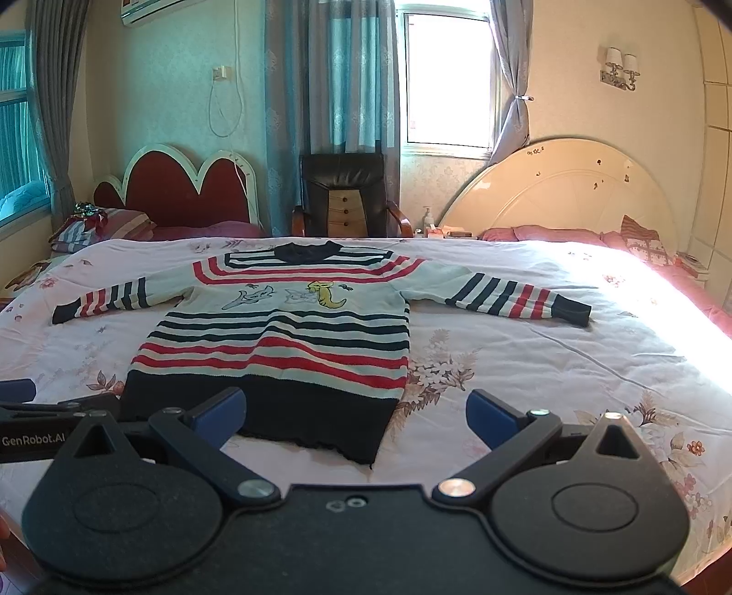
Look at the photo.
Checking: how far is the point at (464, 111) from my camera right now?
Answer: 1.653m
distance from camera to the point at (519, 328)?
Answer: 0.505m
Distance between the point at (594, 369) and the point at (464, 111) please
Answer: 1.779m
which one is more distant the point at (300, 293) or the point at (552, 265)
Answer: the point at (552, 265)
